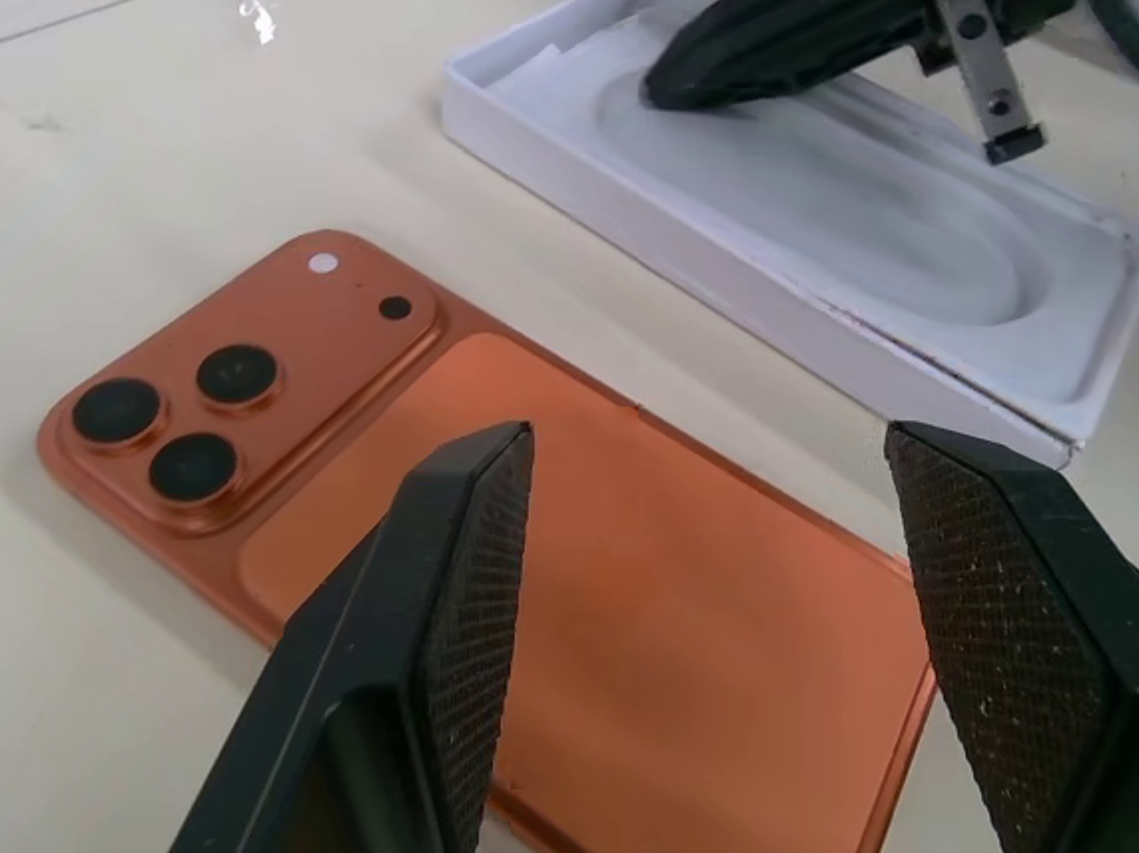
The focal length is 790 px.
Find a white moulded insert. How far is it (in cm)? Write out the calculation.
Position in the image: (946, 285)
Edges: (500, 36), (1112, 379)
Apparent size = √((1112 - 500)² + (379 - 36)²) = 702 px
Actual size ≈ 18.4 cm
Distance = focal length × actual size / apparent size = 790 × 18.4 / 702 = 20.7 cm
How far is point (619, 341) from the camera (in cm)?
18.6
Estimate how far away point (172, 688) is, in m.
0.126
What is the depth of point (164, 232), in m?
0.184
